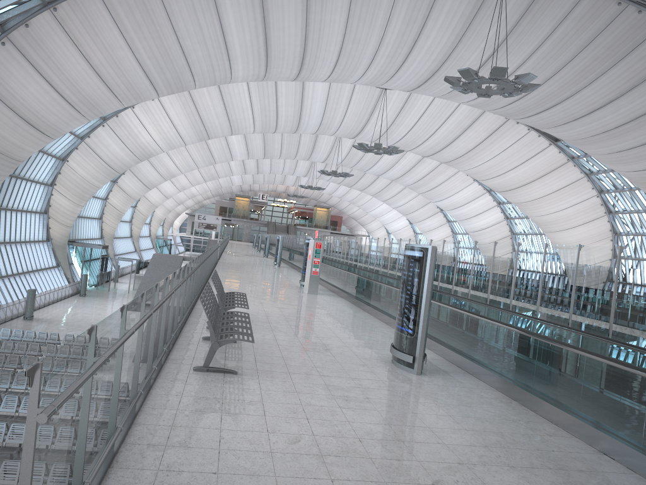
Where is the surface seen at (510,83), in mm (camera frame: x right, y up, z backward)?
(7761, 6583, -23211)

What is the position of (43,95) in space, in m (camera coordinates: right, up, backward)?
(-13.45, 7.08, -26.89)

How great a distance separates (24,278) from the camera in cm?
3870

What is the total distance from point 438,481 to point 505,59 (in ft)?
95.4

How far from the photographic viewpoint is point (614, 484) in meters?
4.73

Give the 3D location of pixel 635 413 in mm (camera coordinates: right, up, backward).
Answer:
(2965, -1625, -5307)

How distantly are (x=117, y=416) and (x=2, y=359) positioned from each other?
20954 mm

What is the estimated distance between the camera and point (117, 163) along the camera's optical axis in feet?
152

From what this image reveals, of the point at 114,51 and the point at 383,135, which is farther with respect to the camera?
the point at 383,135

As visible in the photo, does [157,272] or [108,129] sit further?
[108,129]

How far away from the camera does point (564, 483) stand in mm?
4615

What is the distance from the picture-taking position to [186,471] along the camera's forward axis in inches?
156

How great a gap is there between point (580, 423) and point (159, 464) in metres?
4.35

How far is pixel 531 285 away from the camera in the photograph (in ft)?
33.6

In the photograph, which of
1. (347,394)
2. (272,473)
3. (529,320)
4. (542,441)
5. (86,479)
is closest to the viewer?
(86,479)

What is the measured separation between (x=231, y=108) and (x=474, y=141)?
20727mm

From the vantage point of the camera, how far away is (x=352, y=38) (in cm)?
2849

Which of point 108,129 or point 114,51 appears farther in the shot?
point 108,129

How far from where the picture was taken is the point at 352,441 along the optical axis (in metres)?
5.01

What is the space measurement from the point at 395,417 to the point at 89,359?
139 inches

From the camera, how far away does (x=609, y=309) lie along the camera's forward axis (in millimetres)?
8099

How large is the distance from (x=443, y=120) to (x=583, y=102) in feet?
51.0

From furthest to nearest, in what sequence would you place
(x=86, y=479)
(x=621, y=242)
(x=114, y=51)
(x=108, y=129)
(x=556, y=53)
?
(x=621, y=242), (x=108, y=129), (x=556, y=53), (x=114, y=51), (x=86, y=479)
